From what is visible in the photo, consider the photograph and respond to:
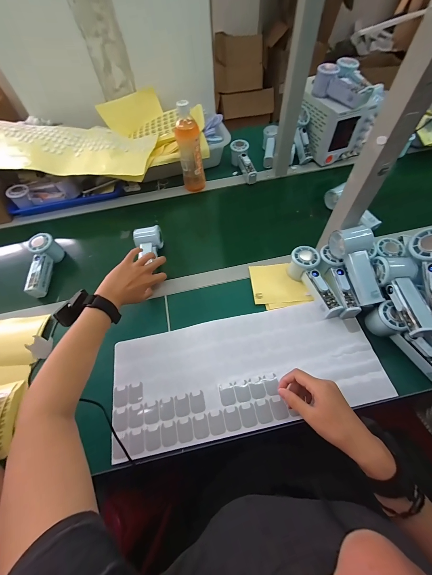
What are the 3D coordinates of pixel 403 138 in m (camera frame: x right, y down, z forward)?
(0.262, -0.209, 0.324)

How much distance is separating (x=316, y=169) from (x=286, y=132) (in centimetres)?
15.9

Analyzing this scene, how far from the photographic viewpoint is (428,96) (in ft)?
0.918

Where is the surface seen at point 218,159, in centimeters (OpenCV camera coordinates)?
(0.8, -41.2, 74.7)

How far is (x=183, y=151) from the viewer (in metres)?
0.610

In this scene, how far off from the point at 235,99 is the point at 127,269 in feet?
6.943

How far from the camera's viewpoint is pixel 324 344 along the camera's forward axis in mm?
434

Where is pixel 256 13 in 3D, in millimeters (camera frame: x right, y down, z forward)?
(321, -2150, 1812)

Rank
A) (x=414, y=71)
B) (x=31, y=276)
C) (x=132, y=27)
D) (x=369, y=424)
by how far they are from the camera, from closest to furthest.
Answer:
(x=414, y=71) → (x=369, y=424) → (x=31, y=276) → (x=132, y=27)

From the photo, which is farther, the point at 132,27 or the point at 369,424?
the point at 132,27

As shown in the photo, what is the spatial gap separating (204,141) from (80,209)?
1.382ft

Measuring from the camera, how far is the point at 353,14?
1.701 m

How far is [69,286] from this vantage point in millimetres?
613

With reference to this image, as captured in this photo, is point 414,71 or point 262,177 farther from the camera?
point 262,177

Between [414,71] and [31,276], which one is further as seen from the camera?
[31,276]

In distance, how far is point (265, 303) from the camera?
0.498 m

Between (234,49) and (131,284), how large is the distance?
234.0 centimetres

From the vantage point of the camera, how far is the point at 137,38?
0.656m

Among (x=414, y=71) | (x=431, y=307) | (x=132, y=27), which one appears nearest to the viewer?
(x=414, y=71)

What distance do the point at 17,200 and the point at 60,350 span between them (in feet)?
1.942

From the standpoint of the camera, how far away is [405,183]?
0.874 meters

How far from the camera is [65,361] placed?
32.2cm

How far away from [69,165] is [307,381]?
30.01 inches
